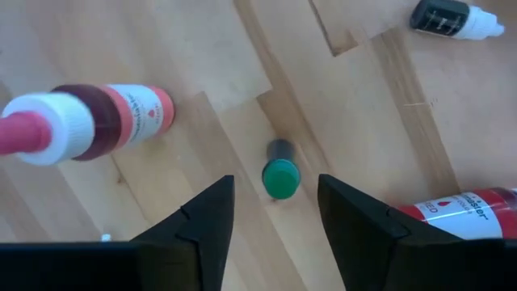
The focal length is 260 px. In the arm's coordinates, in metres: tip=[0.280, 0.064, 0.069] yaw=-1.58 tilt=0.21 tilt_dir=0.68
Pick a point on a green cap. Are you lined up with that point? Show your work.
Green cap: pixel (280, 173)
Spot straight below the gripper: (283, 176)
Offset right in the picture ≈ -0.001 m
Offset up in the picture ≈ 0.002 m
Picture right, in the arm's axes = (cos(yaw), sin(yaw)) = (cos(-1.58), sin(-1.58)) = (-0.009, -1.000)
Picture up, in the arm's axes = (-sin(yaw), cos(yaw)) = (1.000, -0.009)
Move = offset right × picture right + offset up × picture up = -0.001 × (-0.009, -1.000) + 0.002 × (1.000, -0.009) = (0.002, 0.001) m
New position = tip + move = (0.280, 0.064) + (0.002, 0.001) = (0.282, 0.065) m
Distance to move = √(0.002² + 0.001²) = 0.002 m
Lined up (within 0.02 m)? 0.002 < 0.02, so yes
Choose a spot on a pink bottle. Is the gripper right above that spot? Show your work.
Pink bottle: pixel (77, 121)
Spot straight below the gripper: (283, 176)
Offset right in the picture ≈ -0.079 m
Offset up in the picture ≈ 0.029 m
Picture right, in the arm's axes = (cos(yaw), sin(yaw)) = (cos(-1.58), sin(-1.58)) = (-0.009, -1.000)
Picture up, in the arm's axes = (-sin(yaw), cos(yaw)) = (1.000, -0.009)
Move = offset right × picture right + offset up × picture up = -0.079 × (-0.009, -1.000) + 0.029 × (1.000, -0.009) = (0.030, 0.079) m
New position = tip + move = (0.280, 0.064) + (0.030, 0.079) = (0.310, 0.143) m
Distance to move = √(0.030² + 0.079²) = 0.085 m
Lined up (within 0.02 m)? 0.085 ≥ 0.02, so no
